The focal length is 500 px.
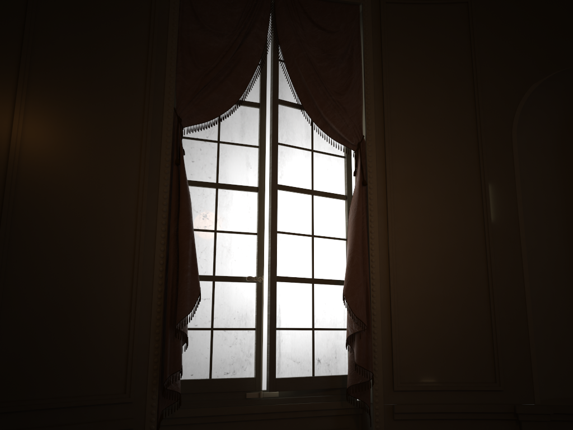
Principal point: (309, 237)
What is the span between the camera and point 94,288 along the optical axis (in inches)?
103

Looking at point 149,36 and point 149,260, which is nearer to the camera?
point 149,260

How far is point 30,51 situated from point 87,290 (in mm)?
1277

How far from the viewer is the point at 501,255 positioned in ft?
10.9

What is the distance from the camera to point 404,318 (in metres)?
3.24

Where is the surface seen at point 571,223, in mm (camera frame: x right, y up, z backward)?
(1945, 106, -3681)

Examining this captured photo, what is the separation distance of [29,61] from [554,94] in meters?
3.44

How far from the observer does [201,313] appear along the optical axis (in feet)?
10.3

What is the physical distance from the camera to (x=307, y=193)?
11.3ft

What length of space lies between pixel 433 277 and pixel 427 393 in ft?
2.44

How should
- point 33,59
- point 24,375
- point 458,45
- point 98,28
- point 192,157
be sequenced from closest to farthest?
point 24,375 → point 33,59 → point 98,28 → point 192,157 → point 458,45

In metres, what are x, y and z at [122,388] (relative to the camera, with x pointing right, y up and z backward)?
(-0.99, -0.80, -2.62)

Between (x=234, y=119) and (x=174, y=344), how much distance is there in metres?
1.60

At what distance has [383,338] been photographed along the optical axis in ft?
10.5

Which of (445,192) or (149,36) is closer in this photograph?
(149,36)

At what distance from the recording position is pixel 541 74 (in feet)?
11.5

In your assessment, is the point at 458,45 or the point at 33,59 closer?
the point at 33,59

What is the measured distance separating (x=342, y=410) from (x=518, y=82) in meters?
2.59

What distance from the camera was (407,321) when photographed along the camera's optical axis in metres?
3.24

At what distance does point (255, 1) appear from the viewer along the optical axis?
3.44 m

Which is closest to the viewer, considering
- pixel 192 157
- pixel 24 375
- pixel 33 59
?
pixel 24 375

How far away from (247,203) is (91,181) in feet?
3.33

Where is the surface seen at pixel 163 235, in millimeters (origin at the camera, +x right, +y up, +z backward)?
(-843, 11, -2860)
